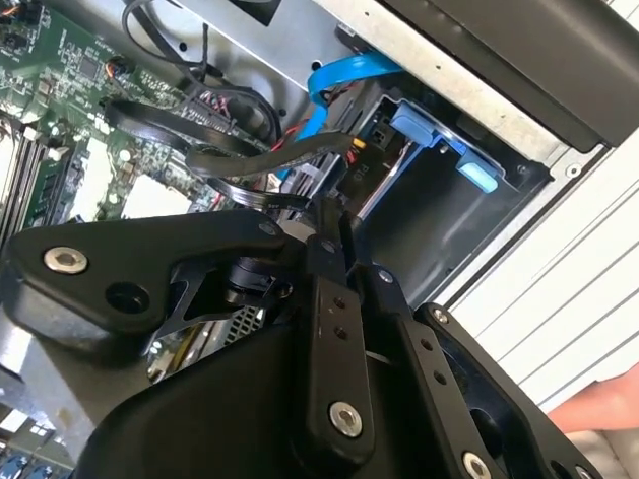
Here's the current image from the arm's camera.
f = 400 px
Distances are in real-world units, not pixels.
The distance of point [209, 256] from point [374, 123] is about 93 mm.
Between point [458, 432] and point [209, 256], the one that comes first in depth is point [458, 432].
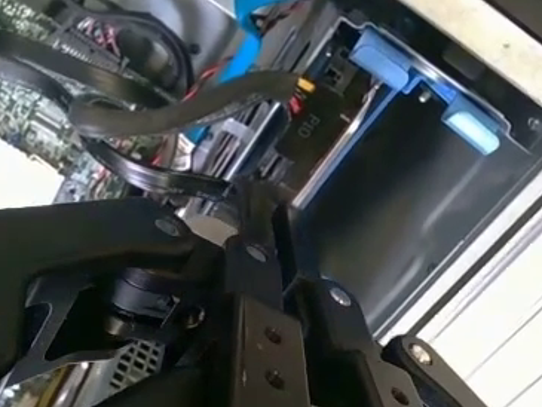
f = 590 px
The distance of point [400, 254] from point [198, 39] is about 161 mm.
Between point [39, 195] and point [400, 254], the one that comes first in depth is point [400, 254].
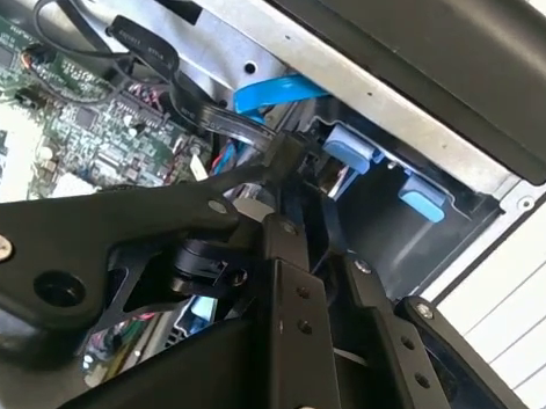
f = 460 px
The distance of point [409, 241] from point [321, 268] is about 87 mm.
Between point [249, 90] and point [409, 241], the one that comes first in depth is point [249, 90].
